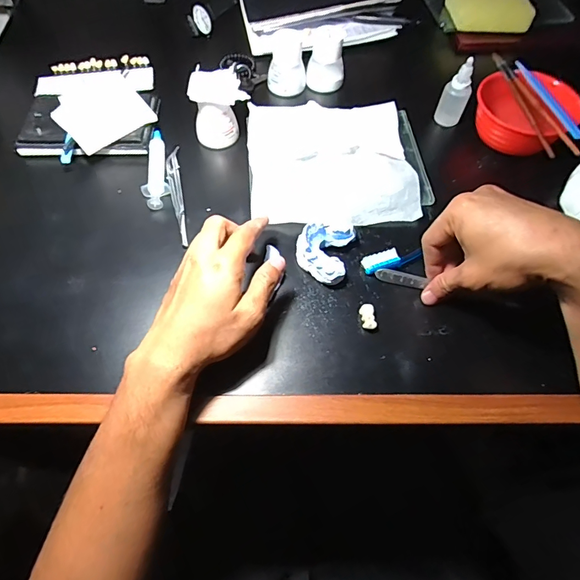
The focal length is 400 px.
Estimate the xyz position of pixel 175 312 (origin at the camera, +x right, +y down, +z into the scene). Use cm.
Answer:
(-9.0, 1.8, 30.9)

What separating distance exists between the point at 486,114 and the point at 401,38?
225 mm

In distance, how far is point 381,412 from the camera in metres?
0.332

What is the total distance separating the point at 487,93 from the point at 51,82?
542 millimetres

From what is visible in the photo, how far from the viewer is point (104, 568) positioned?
0.853 feet

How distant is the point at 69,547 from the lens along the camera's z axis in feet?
0.845

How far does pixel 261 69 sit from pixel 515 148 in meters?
0.346

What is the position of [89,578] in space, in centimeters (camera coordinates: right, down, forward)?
(-13.4, 19.3, 25.5)

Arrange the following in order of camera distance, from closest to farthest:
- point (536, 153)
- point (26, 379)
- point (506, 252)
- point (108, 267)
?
point (506, 252)
point (26, 379)
point (108, 267)
point (536, 153)

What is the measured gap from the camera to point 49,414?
0.318 m

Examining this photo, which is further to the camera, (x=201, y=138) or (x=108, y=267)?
(x=201, y=138)

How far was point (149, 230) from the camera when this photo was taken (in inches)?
16.45

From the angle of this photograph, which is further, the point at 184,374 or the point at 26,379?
the point at 26,379

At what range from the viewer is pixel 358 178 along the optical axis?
46.0 cm

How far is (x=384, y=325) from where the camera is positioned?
0.373 meters

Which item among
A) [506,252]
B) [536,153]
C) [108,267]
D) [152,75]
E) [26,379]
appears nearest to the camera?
[506,252]

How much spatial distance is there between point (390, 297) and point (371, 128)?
221 mm

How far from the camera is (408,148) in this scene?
478 mm

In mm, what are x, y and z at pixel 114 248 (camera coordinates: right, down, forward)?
(-181, -43, 407)

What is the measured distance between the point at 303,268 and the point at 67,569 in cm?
30.0

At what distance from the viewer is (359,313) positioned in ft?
1.240

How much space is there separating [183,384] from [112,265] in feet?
0.552

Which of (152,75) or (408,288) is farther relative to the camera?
(152,75)
